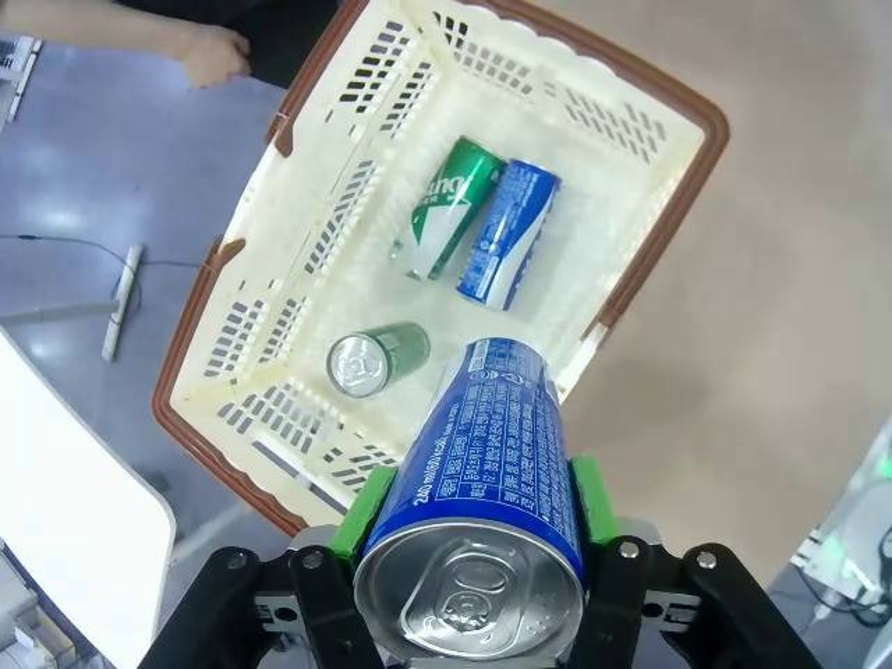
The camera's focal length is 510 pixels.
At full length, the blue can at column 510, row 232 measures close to 5.0 inches.
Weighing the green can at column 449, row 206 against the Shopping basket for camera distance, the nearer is the Shopping basket.
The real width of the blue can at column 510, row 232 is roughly 1.8 inches.
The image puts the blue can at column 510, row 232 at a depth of 16.5 inches.
